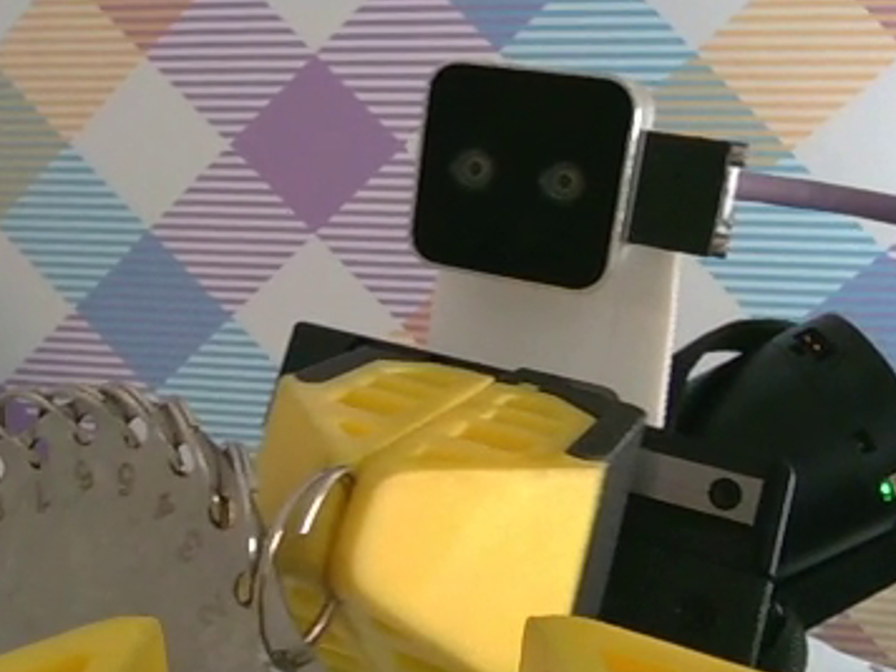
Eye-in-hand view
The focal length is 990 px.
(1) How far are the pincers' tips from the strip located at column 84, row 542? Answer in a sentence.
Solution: The straight-line distance between the gripper tips and the strip located at column 84, row 542 is 48 mm.
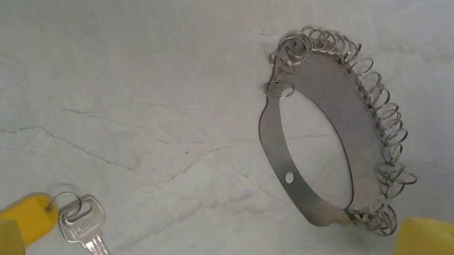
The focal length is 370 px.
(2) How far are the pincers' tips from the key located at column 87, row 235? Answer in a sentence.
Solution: The straight-line distance between the gripper tips and the key located at column 87, row 235 is 144 mm.
